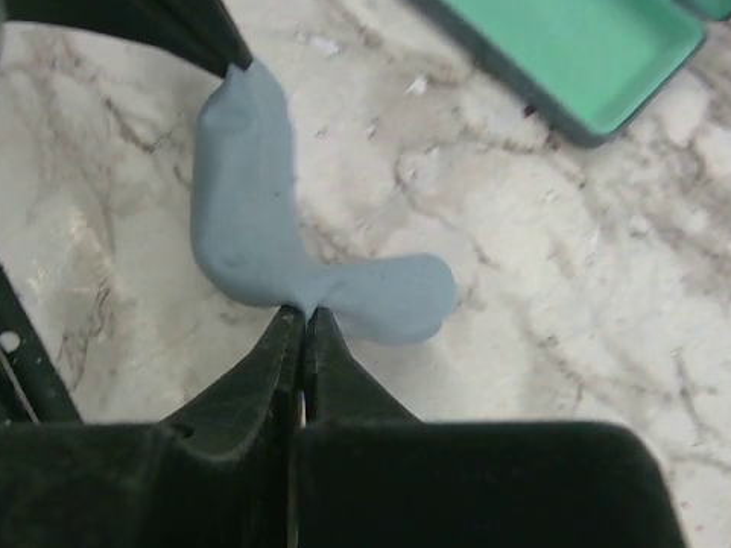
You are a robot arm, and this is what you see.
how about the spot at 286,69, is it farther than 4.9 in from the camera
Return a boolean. true
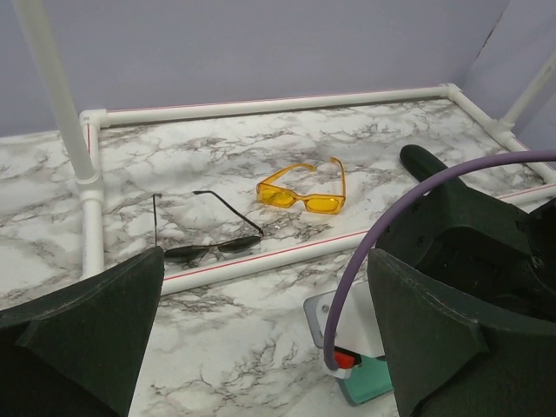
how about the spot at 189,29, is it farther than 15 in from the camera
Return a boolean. true
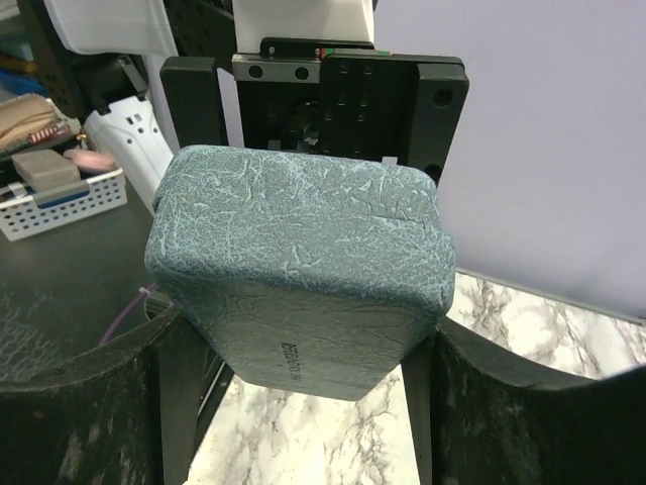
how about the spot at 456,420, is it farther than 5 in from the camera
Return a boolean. false
